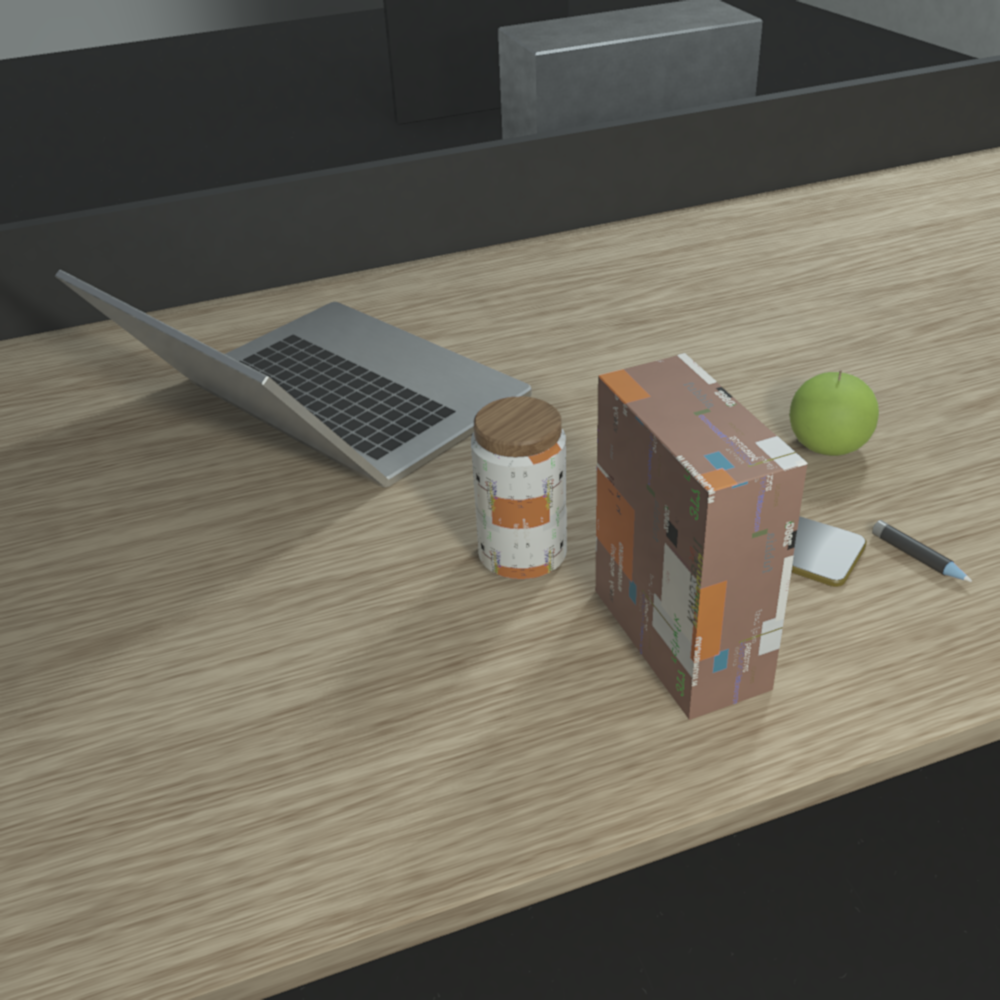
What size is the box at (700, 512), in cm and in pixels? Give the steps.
Real span: about 25.4 cm
Endpoints: (698, 716), (702, 369)
Span in the image = sqrt((702 - 698)^2 + (716 - 369)^2) = 347 px
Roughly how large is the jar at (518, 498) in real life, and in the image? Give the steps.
Real span: about 15.4 cm
Endpoints: (518, 396), (519, 578)
Span in the image = sqrt((519 - 518)^2 + (578 - 396)^2) = 182 px
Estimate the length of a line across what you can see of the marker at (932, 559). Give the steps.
Real span: about 9.2 cm
Endpoints: (874, 526), (971, 581)
Span in the image = sqrt((971 - 874)^2 + (581 - 526)^2) = 112 px
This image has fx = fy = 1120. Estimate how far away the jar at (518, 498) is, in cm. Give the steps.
Depth = focal length * real span / span in the image = 1120 * 15.4 / 182 = 94.8 cm
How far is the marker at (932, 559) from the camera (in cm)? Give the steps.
Depth = focal length * real span / span in the image = 1120 * 9.2 / 112 = 92.0 cm
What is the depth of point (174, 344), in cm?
101.6
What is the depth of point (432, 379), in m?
1.210
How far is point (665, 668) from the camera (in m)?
0.846
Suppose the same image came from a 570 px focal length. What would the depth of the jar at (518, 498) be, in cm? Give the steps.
Depth = focal length * real span / span in the image = 570 * 15.4 / 182 = 48.2 cm
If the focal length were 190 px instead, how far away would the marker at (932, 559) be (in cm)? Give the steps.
Depth = focal length * real span / span in the image = 190 * 9.2 / 112 = 15.6 cm
